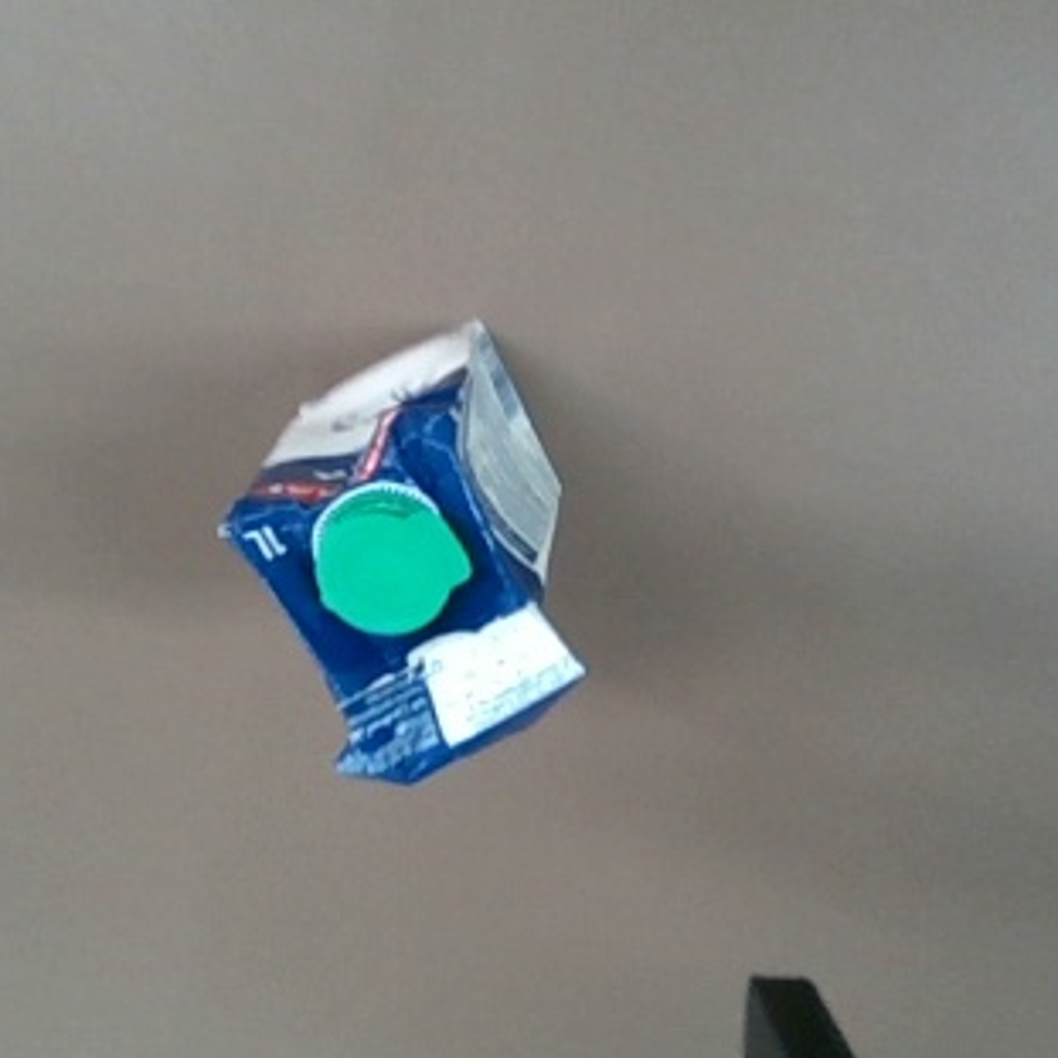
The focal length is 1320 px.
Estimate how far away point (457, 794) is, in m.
0.52
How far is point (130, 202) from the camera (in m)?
0.47
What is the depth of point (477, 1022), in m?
0.54
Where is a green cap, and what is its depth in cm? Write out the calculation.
Location: (392, 559)
Endpoints: (330, 506), (436, 611)
Span in the image = sqrt((436 - 330)^2 + (611 - 506)^2) = 149 px
True span: about 3.3 cm
Depth = focal length * true span / span in the image = 1320 * 3.3 / 149 = 29.2 cm
